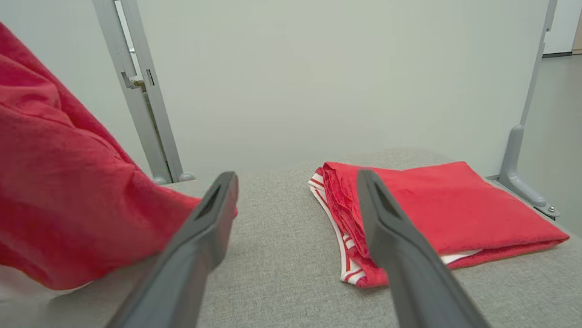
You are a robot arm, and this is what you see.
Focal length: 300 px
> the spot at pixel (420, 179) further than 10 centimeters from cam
yes
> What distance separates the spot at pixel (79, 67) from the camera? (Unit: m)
Roughly 0.612 meters.
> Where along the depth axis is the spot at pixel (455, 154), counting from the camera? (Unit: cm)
86.5 centimeters from the camera.
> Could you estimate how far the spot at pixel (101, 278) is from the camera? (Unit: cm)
27.5 centimeters.
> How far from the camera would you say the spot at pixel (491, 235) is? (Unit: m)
The camera is 0.273 meters from the spot at pixel (491, 235).
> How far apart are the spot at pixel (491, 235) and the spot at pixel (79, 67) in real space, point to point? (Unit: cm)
76.8 centimeters or so.
